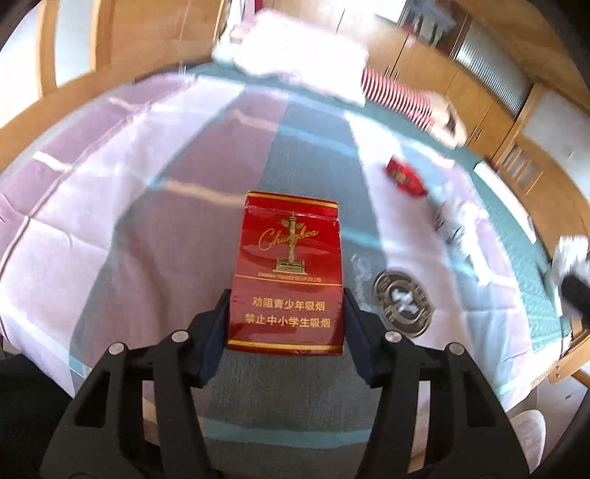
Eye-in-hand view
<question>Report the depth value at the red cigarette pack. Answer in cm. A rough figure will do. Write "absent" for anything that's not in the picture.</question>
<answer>11</answer>
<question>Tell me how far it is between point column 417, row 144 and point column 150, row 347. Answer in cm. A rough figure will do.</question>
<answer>78</answer>
